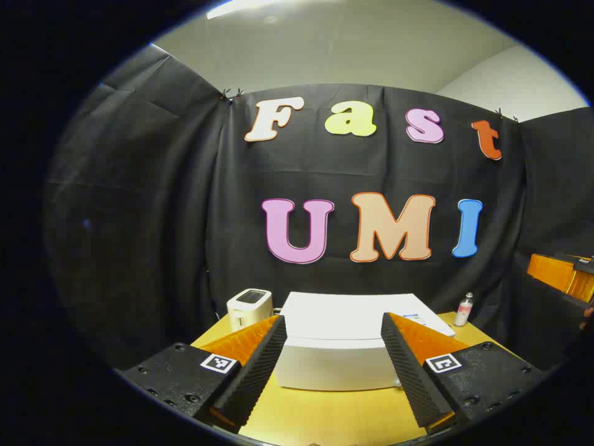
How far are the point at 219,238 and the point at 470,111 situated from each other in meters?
1.566

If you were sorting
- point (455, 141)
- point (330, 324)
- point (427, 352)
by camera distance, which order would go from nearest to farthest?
1. point (427, 352)
2. point (330, 324)
3. point (455, 141)

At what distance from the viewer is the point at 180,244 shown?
78.8 cm

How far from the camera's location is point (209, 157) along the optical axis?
0.916 metres

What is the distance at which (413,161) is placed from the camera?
691 millimetres

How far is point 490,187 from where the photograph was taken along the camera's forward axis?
22.95 inches

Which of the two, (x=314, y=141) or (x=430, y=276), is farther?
(x=314, y=141)

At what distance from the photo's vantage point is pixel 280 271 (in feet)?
2.765

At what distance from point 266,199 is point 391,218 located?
53.9 centimetres

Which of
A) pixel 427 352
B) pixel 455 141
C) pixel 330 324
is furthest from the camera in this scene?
pixel 455 141

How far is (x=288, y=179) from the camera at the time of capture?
0.840 meters

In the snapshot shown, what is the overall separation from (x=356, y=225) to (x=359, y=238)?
0.199 ft

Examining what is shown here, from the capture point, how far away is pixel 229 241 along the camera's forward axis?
89.7cm

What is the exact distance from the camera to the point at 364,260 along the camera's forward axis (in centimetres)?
74.0

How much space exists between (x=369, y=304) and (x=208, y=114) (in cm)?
122.8

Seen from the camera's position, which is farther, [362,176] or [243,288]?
[243,288]

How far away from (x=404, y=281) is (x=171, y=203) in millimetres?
1057

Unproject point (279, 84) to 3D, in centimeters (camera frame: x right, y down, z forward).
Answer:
(-16.8, -99.4, 97.0)

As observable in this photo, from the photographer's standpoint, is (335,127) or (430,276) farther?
(335,127)

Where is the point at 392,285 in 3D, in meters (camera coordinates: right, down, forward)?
(0.384, 0.294, 0.707)

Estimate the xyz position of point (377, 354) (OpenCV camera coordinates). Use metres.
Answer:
(0.136, 0.280, 0.268)

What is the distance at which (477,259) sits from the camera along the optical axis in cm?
59.2

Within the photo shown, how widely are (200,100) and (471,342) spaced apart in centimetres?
172.8
